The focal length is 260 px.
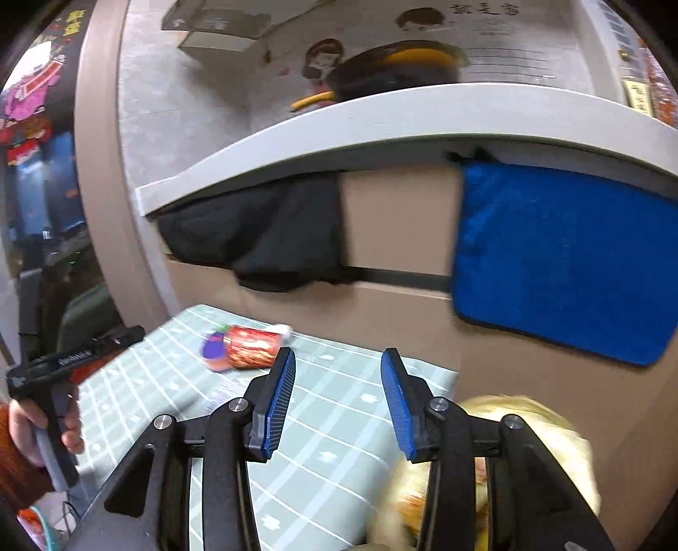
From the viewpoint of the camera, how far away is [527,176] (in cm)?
18.7

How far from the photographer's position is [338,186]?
0.312 m

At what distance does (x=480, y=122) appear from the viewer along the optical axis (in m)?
0.175

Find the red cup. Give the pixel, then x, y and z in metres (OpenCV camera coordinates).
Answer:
(254, 346), at (-0.126, 0.089, 0.378)

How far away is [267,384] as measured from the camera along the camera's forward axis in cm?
9.0

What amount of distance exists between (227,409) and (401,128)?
0.265 metres

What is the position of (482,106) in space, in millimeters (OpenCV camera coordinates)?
(131, -163, 166)

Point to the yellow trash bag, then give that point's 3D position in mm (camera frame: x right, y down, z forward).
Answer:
(500, 403), at (177, 126, 223)

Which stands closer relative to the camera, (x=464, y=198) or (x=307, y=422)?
(x=464, y=198)

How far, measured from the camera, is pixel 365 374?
35.7 cm

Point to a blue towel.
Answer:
[564,263]

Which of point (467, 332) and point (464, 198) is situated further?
point (467, 332)

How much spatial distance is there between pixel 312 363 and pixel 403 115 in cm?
35.7

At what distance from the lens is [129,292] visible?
72.1 centimetres

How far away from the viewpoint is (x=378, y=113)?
223 millimetres

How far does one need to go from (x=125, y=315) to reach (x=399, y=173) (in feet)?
3.215

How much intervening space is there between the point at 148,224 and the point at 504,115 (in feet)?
3.325

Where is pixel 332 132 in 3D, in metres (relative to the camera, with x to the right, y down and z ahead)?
(-0.005, -0.176, 0.258)

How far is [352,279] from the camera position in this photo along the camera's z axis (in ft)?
1.257

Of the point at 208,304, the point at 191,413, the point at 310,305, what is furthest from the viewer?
the point at 208,304
